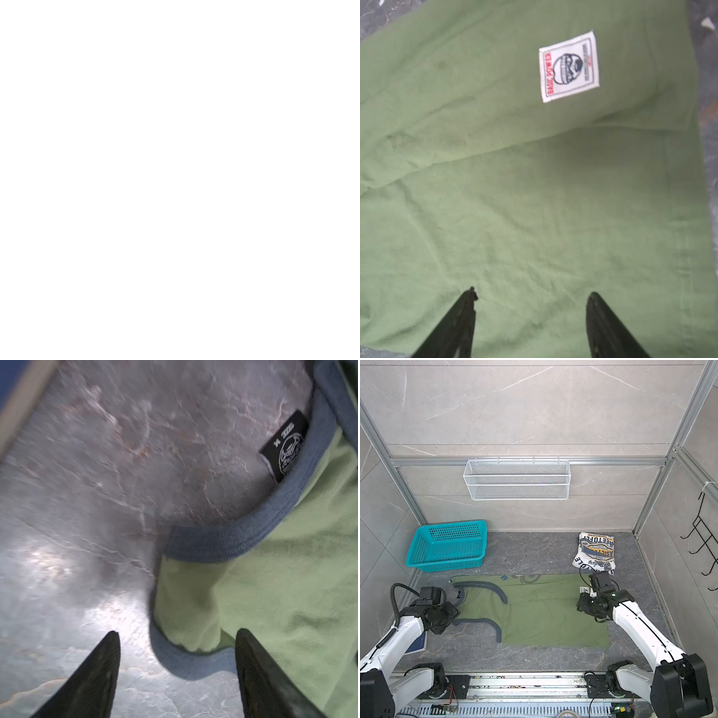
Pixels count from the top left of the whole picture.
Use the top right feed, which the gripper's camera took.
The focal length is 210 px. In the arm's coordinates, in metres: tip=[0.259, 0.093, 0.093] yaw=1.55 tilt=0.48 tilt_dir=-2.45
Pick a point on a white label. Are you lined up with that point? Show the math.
White label: pixel (569, 66)
Going straight down, the gripper lands at: (562, 236)
Offset right in the picture ≈ 0.004 m
Offset up in the picture ≈ 0.125 m
Picture right, in the arm's axes = (cos(yaw), sin(yaw)) = (cos(1.55), sin(1.55)) = (0.021, 1.000)
Picture up, in the arm's axes = (-sin(yaw), cos(yaw)) = (-1.000, 0.021)
Move = offset right × picture right + offset up × picture up = 0.004 × (0.021, 1.000) + 0.125 × (-1.000, 0.021) = (-0.125, 0.007) m
Target = tip + move = (0.259, 0.093) + (-0.125, 0.007) = (0.134, 0.100) m
Distance to move = √((-0.125)² + 0.007²) = 0.125 m
Lined up (within 0.02 m)? 0.125 ≥ 0.02, so no
